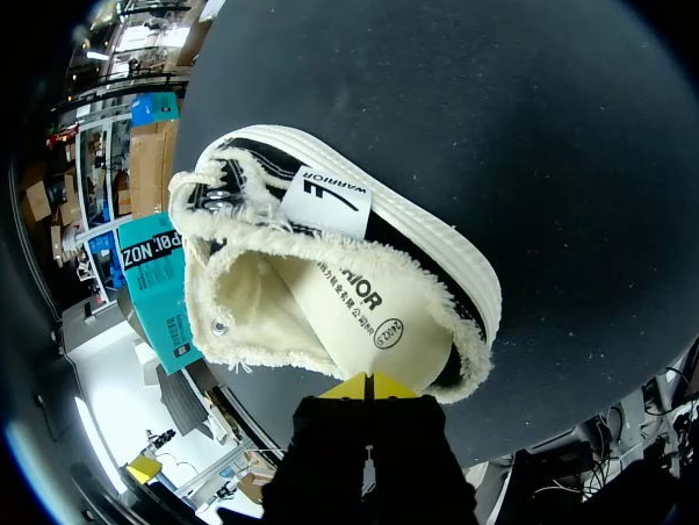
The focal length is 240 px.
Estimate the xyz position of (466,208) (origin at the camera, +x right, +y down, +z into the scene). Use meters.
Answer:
(0.058, -0.028, 0.110)

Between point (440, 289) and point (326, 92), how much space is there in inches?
5.73

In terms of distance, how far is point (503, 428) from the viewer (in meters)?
0.122

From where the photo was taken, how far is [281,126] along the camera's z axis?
0.170 m

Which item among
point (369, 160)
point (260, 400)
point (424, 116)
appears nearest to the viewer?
point (424, 116)

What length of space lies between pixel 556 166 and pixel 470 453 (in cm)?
22.5

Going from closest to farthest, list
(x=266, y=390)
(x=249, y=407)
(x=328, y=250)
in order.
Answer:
(x=328, y=250)
(x=266, y=390)
(x=249, y=407)

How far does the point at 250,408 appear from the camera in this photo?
500mm

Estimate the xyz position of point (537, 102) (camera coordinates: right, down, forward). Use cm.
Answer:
(8.5, -7.8, 7.0)

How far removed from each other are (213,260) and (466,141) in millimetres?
124

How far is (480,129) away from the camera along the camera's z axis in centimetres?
9.3

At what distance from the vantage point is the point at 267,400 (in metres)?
0.385

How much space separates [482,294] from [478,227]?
0.039 metres

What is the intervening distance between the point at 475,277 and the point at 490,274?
1.6cm

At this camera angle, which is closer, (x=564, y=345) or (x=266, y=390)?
(x=564, y=345)

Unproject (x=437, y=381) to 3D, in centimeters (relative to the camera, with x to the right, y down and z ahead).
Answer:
(3.8, 5.2, 9.3)

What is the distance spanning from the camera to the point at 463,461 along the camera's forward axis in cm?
15.2

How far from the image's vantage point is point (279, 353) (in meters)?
0.117

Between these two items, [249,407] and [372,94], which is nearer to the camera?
[372,94]

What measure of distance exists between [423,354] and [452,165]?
0.092 m

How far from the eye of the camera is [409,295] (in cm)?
10.3

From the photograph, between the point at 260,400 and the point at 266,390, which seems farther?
the point at 260,400

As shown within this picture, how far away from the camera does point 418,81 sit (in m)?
0.102
